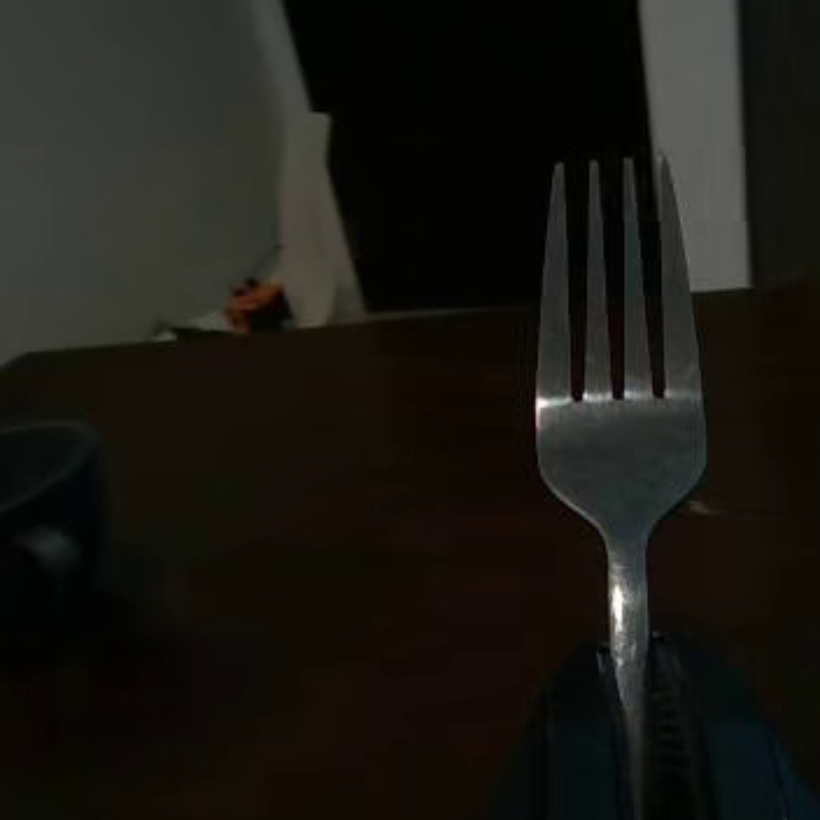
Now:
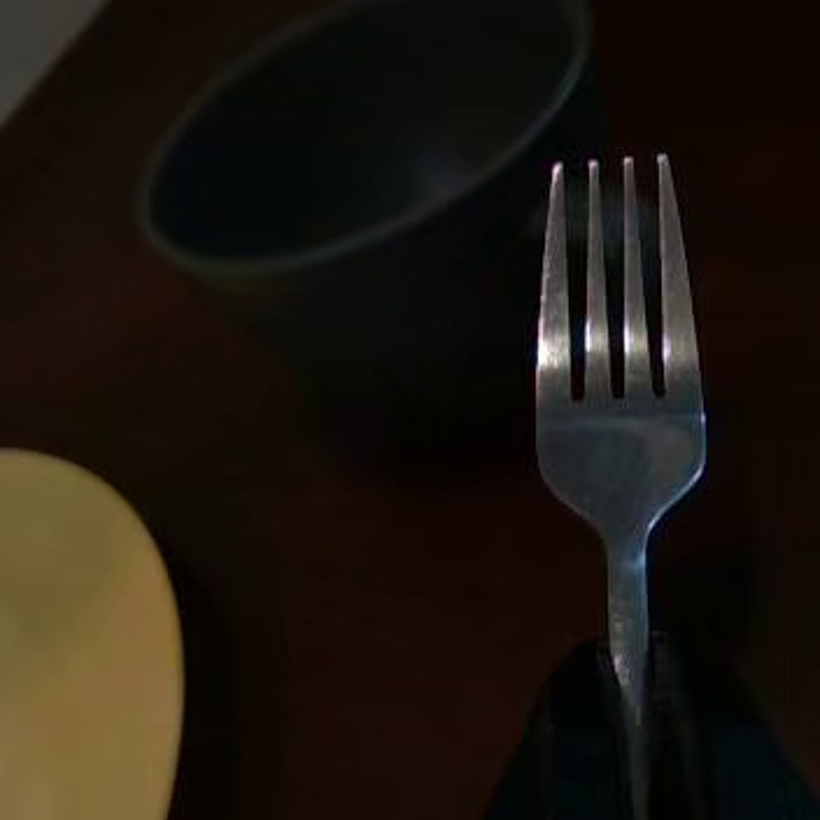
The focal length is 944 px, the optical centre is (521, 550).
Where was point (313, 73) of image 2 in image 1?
out of view
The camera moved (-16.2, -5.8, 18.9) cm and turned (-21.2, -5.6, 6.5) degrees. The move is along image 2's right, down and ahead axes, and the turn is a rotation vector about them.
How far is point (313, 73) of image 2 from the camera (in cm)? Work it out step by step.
Same point in image 1: out of view, so can't triangulate
Depth by eye ≈ 19.3 cm
